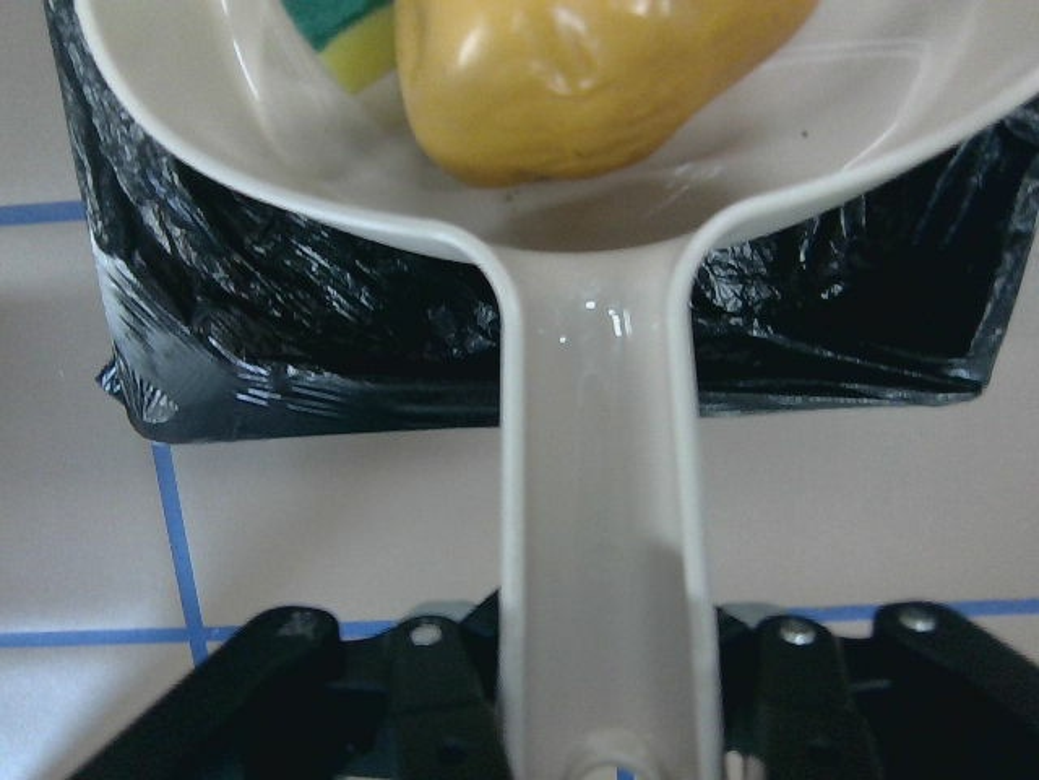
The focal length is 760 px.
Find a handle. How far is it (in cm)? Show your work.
Location: (607, 613)
Endpoints: (504, 518), (699, 510)
Span in pixels = √((699 − 504)² + (518 − 510)²) = 195 px
Actual span ≈ 3.3 cm
Distance from the camera = focal length × actual span ÷ span in pixels = 760 × 3.3 ÷ 195 = 12.9 cm
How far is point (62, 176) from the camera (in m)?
0.379
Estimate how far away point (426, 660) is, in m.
0.101
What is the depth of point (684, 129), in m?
0.193
